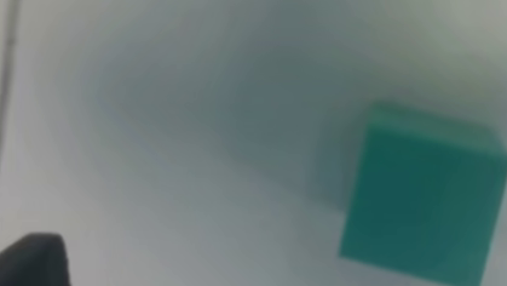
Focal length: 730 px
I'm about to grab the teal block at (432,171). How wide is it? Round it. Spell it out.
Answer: four centimetres
